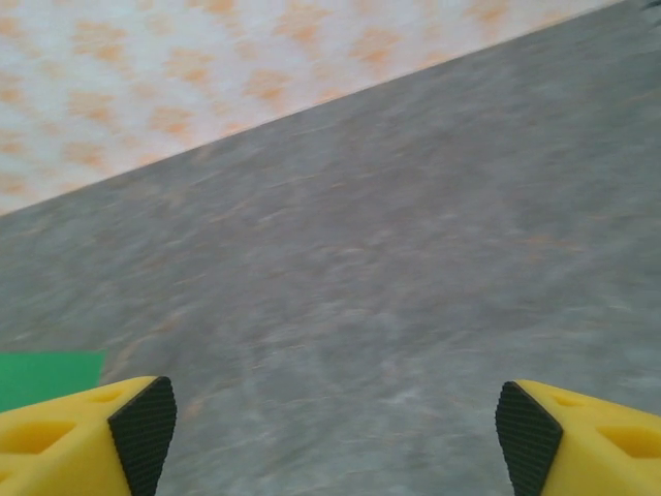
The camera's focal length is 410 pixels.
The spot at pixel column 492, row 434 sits 31.2 centimetres from the camera.
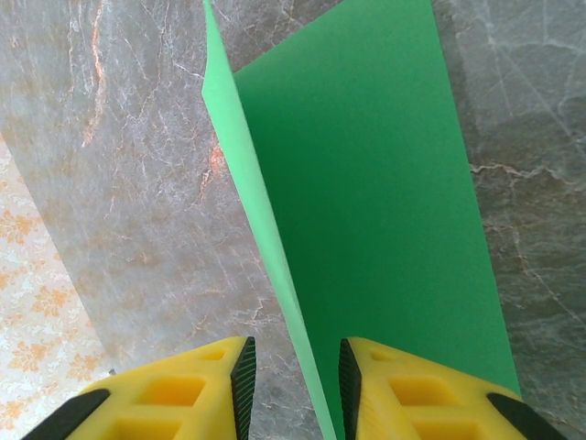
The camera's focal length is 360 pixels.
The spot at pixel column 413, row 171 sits 9.3 centimetres from the camera.
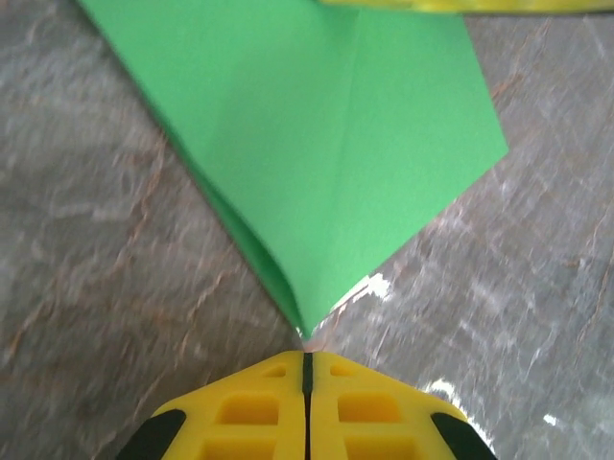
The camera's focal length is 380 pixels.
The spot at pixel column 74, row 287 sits 7.2 centimetres from the camera.
